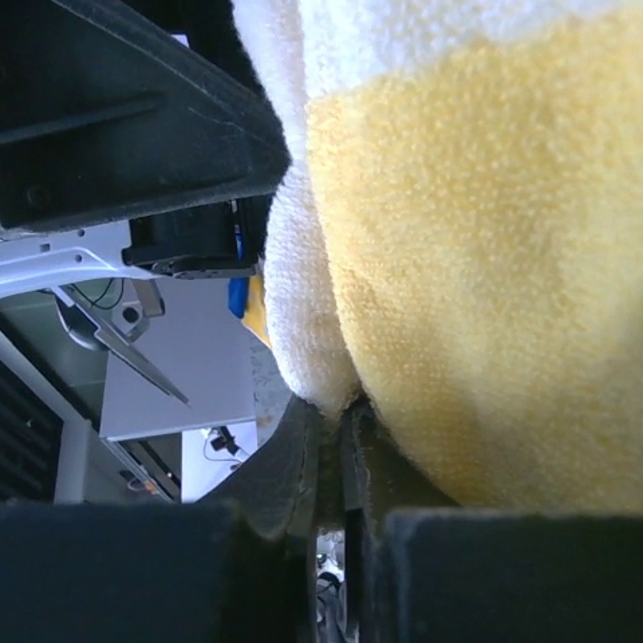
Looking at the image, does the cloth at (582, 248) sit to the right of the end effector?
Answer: Yes
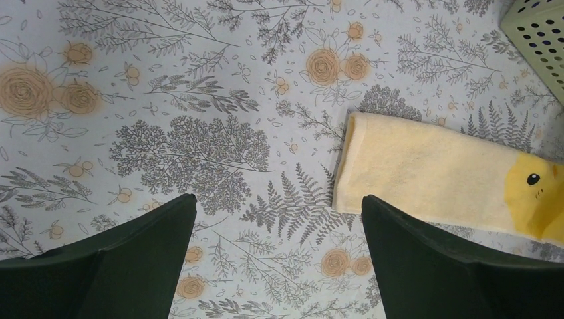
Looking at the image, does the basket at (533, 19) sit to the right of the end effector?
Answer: Yes
